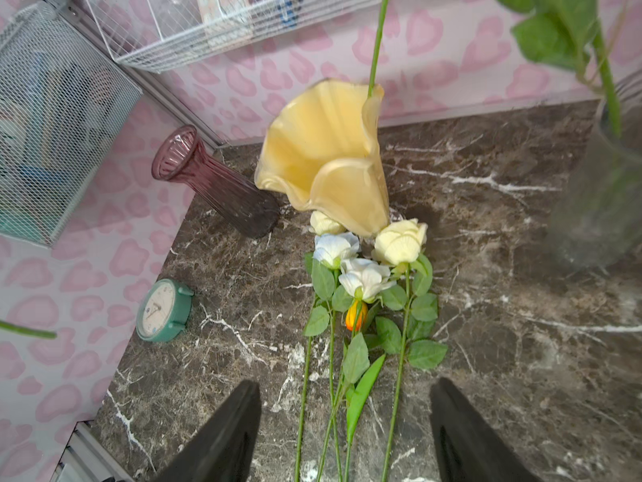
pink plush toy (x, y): Not found
distance from camera to pixel (435, 400): 8.8cm
